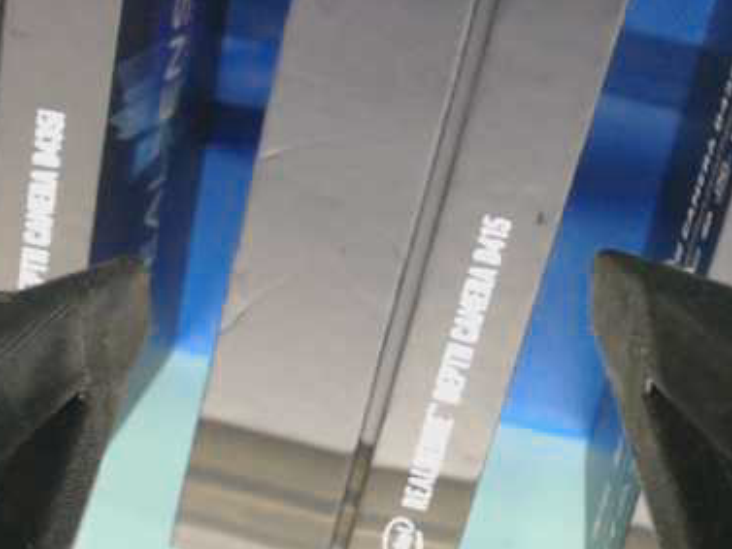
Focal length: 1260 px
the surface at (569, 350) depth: 31.2 cm
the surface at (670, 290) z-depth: 13.3 cm
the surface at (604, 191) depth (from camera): 30.1 cm
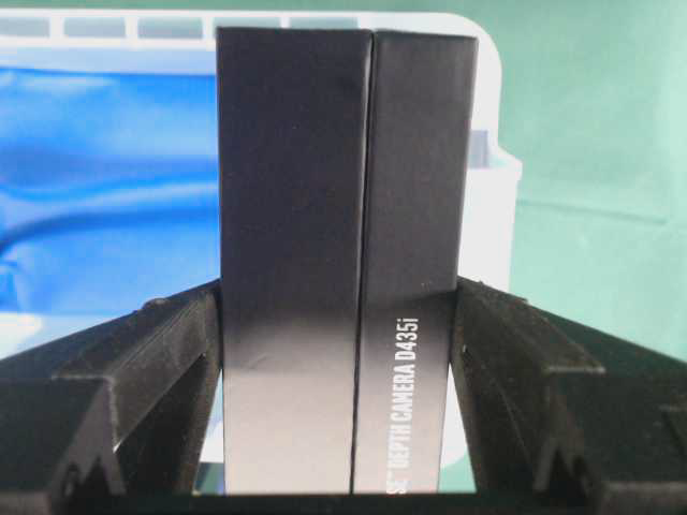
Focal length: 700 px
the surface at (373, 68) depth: 12.7 cm
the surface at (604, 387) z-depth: 8.7 cm
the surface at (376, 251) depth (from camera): 14.0 cm
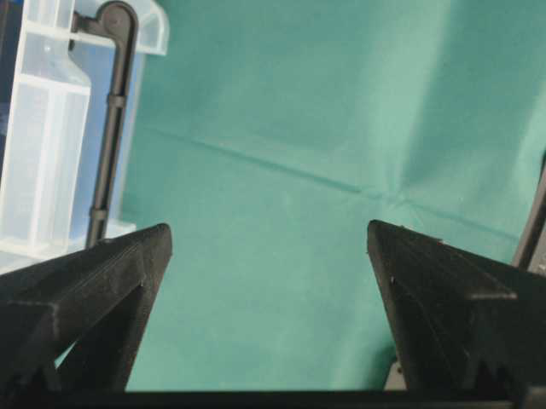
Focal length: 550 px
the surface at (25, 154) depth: 21.9 cm
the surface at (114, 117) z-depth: 27.8 cm
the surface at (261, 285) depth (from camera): 39.5 cm
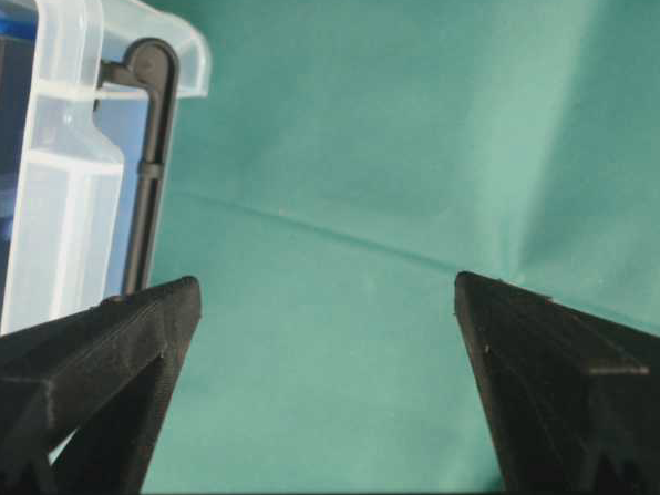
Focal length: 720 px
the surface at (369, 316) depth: 37.7 cm
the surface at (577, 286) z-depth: 36.4 cm
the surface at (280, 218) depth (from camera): 37.3 cm
